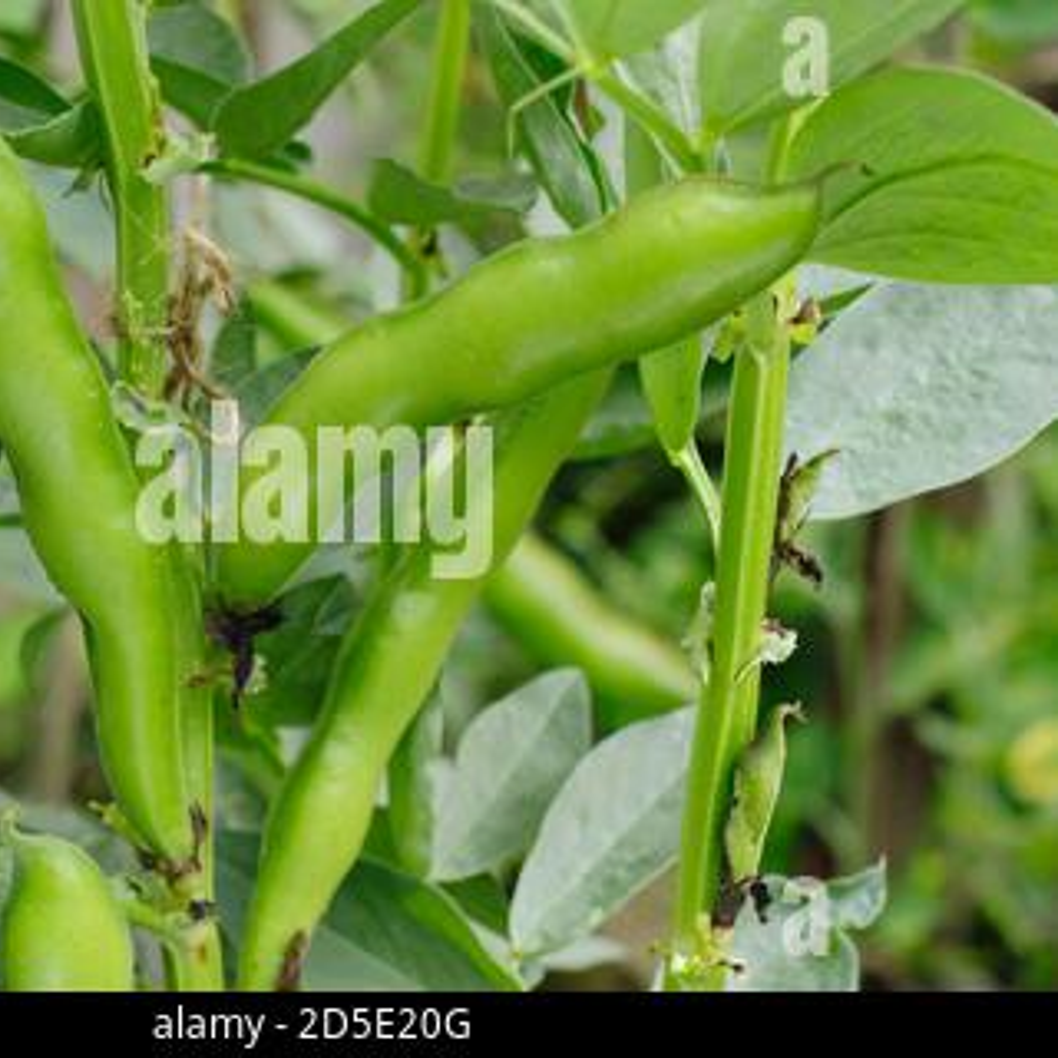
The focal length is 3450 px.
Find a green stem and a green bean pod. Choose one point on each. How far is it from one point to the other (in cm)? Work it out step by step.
Green stem: at (732, 639), depth: about 61.2 cm
Green bean pod: at (61, 451), depth: about 60.0 cm
Gap across the image: about 12.3 cm
Depth gap = 61.2 - 60.0 = 1.2 cm
Total distance = sqrt(gap across the image^2 + depth gap^2) = sqrt(12.3^2 + 1.2^2) = 12.4 cm
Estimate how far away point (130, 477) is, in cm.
60.8
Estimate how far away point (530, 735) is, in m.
0.77
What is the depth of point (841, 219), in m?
0.58
